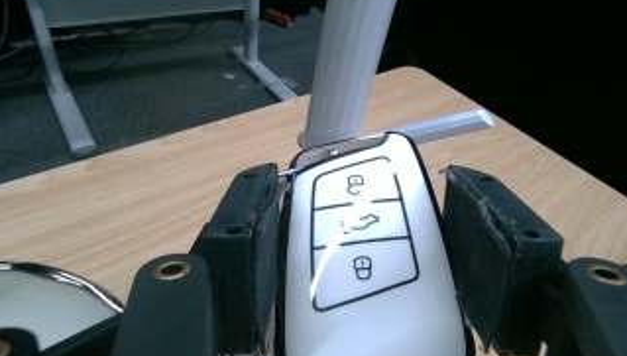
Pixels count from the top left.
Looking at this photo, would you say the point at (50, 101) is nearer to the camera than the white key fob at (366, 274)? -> no
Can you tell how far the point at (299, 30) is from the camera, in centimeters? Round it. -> about 238 cm
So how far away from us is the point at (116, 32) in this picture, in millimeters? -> about 1993 mm
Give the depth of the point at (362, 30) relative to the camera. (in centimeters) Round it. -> about 13 cm
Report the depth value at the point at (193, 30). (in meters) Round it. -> about 2.13 m
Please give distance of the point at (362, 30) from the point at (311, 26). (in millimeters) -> about 2478 mm
